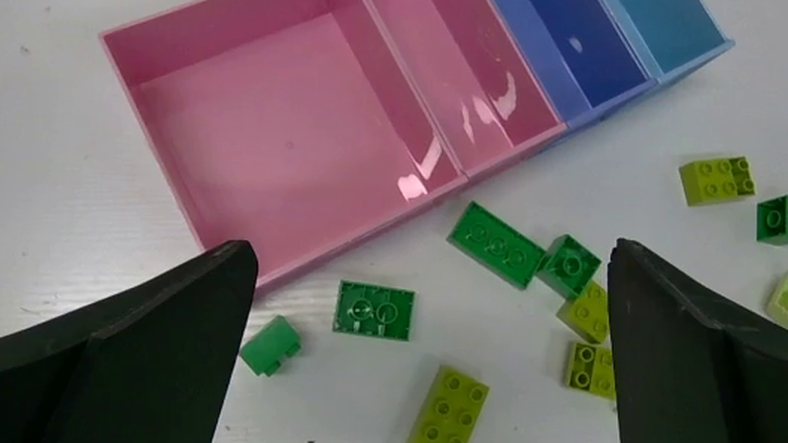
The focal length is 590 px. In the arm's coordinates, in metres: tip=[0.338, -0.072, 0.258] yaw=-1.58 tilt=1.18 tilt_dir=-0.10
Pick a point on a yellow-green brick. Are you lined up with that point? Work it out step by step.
Yellow-green brick: pixel (451, 410)
Going straight down, the gripper lands at: (343, 320)
Gap right in the picture ≈ 0.068 m
Gap up in the picture ≈ -0.053 m
Picture right, in the arm's axes = (cos(yaw), sin(yaw)) = (cos(-1.58), sin(-1.58)) = (-0.009, -1.000)
Picture up, in the arm's axes = (-sin(yaw), cos(yaw)) = (1.000, -0.009)
Move = gap right × picture right + gap up × picture up = 0.068 × (-0.009, -1.000) + (-0.053) × (1.000, -0.009) = (-0.054, -0.068) m
Target = tip + move = (0.338, -0.072) + (-0.054, -0.068) = (0.284, -0.140) m
Length of the move = √((-0.054)² + (-0.068)²) = 0.087 m
Lined up (within 0.02 m)? 0.087 ≥ 0.02, so no
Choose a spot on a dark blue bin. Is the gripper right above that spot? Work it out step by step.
Dark blue bin: pixel (584, 63)
Going straight down, the gripper lands at: (343, 320)
Gap right in the picture ≈ 0.168 m
Gap up in the picture ≈ 0.192 m
Picture right, in the arm's axes = (cos(yaw), sin(yaw)) = (cos(-1.58), sin(-1.58)) = (-0.009, -1.000)
Picture up, in the arm's axes = (-sin(yaw), cos(yaw)) = (1.000, -0.009)
Move = gap right × picture right + gap up × picture up = 0.168 × (-0.009, -1.000) + 0.192 × (1.000, -0.009) = (0.190, -0.170) m
Target = tip + move = (0.338, -0.072) + (0.190, -0.170) = (0.528, -0.242) m
Length of the move = √(0.190² + (-0.170)²) = 0.255 m
Lined up (within 0.02 m)? 0.255 ≥ 0.02, so no
